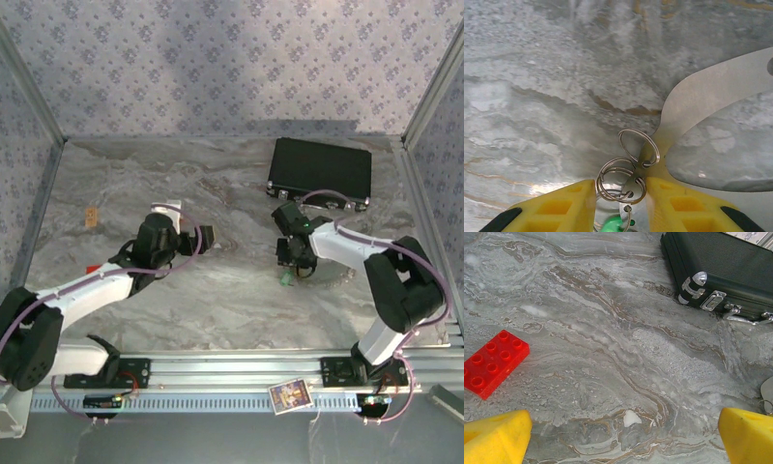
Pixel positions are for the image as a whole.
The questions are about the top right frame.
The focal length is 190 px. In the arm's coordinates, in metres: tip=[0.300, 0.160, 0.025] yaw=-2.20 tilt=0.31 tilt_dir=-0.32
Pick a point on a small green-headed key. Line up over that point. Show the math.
Small green-headed key: pixel (611, 224)
Going straight down, the gripper lands at: (622, 177)
Offset right in the image ≈ -0.007 m
Offset up in the image ≈ -0.030 m
Image right, in the arm's axes = (cos(yaw), sin(yaw)) = (cos(-2.20), sin(-2.20)) = (-0.589, -0.808)
Image up, in the arm's axes = (-sin(yaw), cos(yaw)) = (0.808, -0.589)
Move = offset right · image right + offset up · image up = -0.007 · (-0.589, -0.808) + (-0.030) · (0.808, -0.589) = (-0.020, 0.023) m
Goal = tip + move = (0.300, 0.160) + (-0.020, 0.023) = (0.280, 0.183) m
Length of the move = √((-0.020)² + 0.023²) = 0.030 m
Lined up before the move (within 0.02 m)? 0.030 ≥ 0.02, so no
